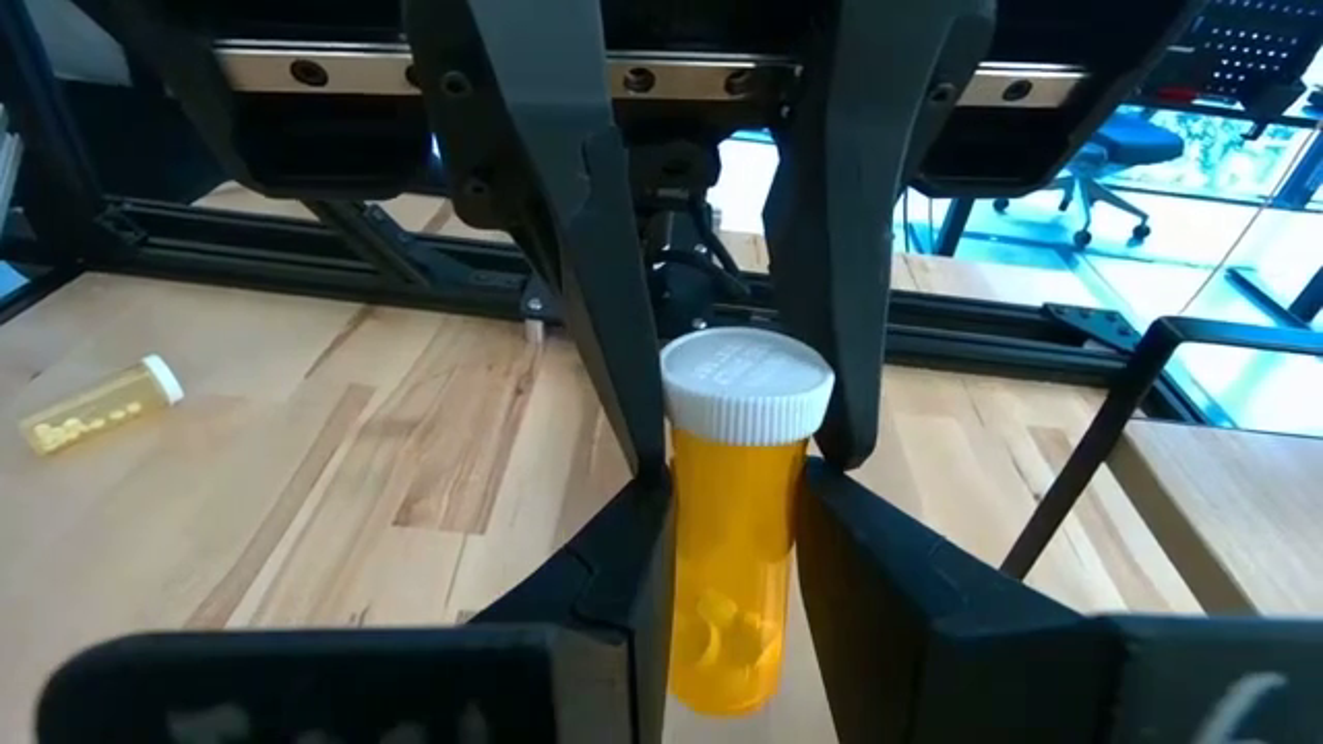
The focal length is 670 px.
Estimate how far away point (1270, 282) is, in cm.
275.4
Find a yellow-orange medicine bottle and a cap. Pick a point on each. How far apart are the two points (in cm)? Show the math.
Yellow-orange medicine bottle: at (139, 391), depth ~ 34.1 cm
Cap: at (747, 379), depth ~ 9.4 cm
Offset in the image plane ~ 28.6 cm
Depth offset = 34.1 - 9.4 = 24.7 cm
Total distance = sqrt(offset in the image plane**2 + depth offset**2) = sqrt(28.6**2 + 24.7**2) = 37.8 cm
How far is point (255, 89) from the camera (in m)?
0.120
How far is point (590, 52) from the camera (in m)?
0.098
